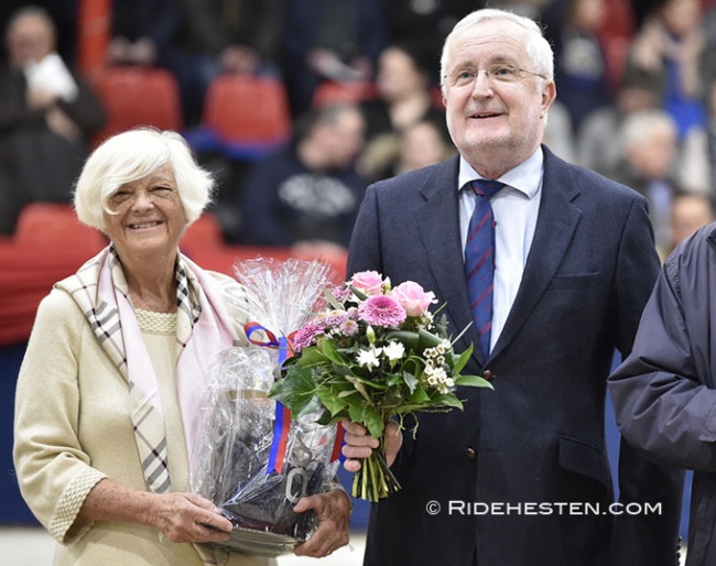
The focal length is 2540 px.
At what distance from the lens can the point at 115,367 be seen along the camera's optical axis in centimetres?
583

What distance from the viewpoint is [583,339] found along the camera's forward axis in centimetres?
595

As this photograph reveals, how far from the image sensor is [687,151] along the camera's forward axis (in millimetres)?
16672

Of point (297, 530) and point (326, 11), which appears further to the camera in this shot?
point (326, 11)

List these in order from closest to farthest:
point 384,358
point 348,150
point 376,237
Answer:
point 384,358
point 376,237
point 348,150

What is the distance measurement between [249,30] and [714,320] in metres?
11.3

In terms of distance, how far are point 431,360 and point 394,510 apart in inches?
34.6

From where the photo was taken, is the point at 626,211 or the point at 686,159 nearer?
the point at 626,211

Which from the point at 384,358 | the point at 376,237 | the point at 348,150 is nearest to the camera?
the point at 384,358

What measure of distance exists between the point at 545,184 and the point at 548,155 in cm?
15

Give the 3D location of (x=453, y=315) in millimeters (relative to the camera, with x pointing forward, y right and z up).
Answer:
(5937, 223, -76)

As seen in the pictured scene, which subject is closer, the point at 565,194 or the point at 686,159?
the point at 565,194

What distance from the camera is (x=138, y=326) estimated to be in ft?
19.5

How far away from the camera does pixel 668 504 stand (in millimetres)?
5945

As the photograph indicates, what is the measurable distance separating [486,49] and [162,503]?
4.42 feet

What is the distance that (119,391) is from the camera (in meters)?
5.79

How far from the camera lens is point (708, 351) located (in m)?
5.21

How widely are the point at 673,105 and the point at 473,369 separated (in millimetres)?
11918

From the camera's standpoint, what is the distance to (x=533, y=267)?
5941 millimetres

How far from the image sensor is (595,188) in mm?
6195

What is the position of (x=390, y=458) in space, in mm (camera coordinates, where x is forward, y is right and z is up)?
(5687, 73, -394)

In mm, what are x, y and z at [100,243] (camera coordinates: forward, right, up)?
(12477, -1265, 192)

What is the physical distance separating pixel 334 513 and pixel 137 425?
0.49 metres
